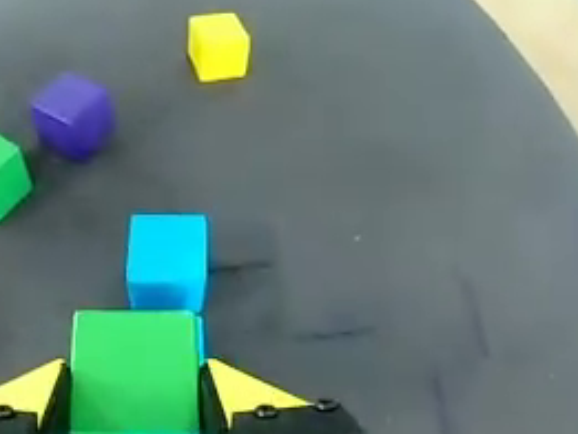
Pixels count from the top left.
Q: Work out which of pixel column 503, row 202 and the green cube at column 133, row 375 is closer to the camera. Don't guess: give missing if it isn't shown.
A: the green cube at column 133, row 375
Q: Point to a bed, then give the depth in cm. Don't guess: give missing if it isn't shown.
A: missing
